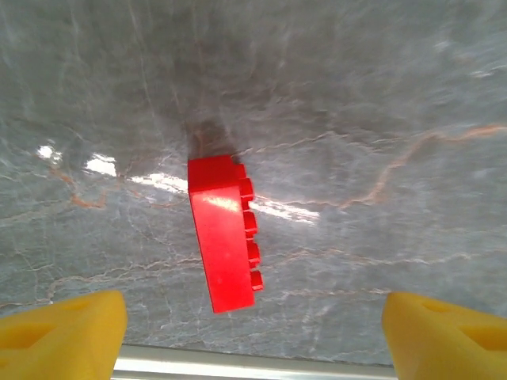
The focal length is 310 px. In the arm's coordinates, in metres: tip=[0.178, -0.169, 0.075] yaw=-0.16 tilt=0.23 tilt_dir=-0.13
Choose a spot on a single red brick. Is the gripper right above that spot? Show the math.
Single red brick: at (223, 233)
Going straight down, the gripper lands at: (234, 241)
Offset right in the image: about -0.004 m
Offset up in the image: about 0.004 m
Image right, in the arm's axes = (cos(yaw), sin(yaw)) = (cos(-0.16), sin(-0.16)) = (0.987, -0.159)
Image up, in the arm's axes = (-sin(yaw), cos(yaw)) = (0.159, 0.987)
Move = offset right * image right + offset up * image up = -0.004 * (0.987, -0.159) + 0.004 * (0.159, 0.987) = (-0.003, 0.005) m
New position = tip + move = (0.178, -0.169) + (-0.003, 0.005) = (0.175, -0.164) m
Length of the move = sqrt((-0.003)^2 + 0.005^2) = 0.006 m
Lined up (within 0.02 m)? 0.006 < 0.02, so yes
